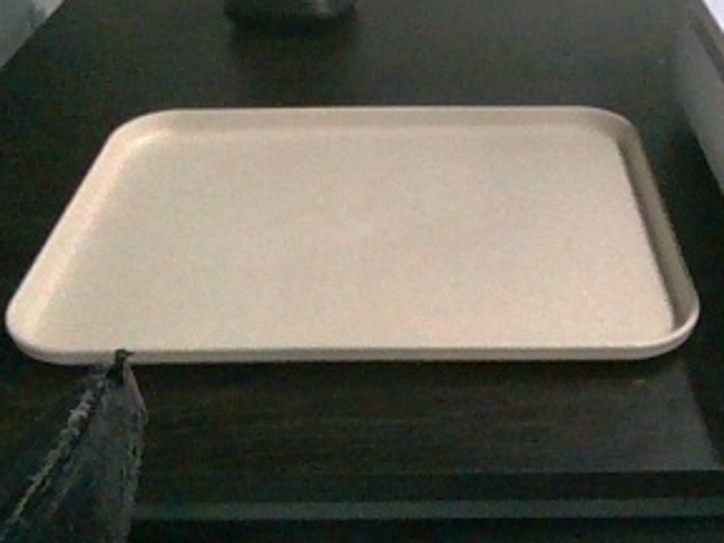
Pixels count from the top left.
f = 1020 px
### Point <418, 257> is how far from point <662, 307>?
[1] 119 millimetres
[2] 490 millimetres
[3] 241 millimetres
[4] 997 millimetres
1

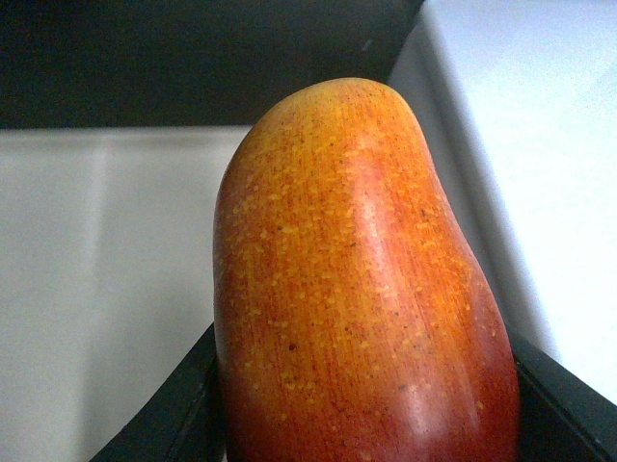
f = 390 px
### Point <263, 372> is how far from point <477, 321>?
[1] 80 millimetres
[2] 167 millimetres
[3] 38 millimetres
3

